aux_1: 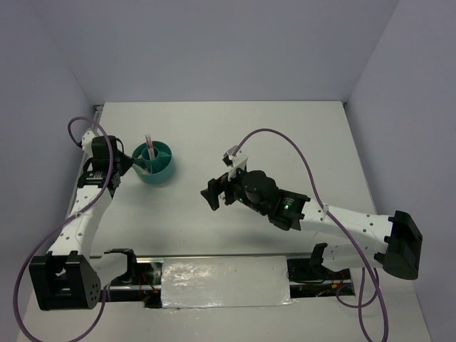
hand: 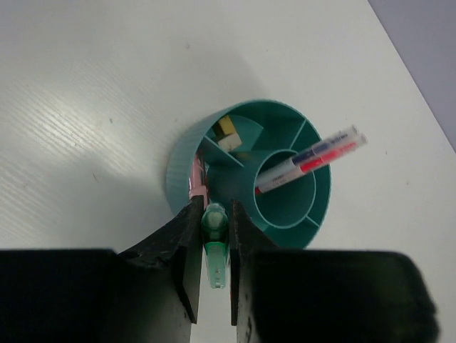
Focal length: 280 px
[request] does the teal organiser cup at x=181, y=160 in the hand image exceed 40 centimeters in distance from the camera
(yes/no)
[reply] No.
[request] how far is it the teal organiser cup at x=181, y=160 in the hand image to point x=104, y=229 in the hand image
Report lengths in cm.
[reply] 11.3 centimeters.
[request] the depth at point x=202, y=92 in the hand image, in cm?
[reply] 31.3 centimeters.
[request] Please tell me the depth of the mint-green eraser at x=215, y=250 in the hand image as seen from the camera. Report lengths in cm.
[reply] 12.2 centimeters.
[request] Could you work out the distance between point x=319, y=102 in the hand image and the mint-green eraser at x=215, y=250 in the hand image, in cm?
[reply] 32.9 centimeters.
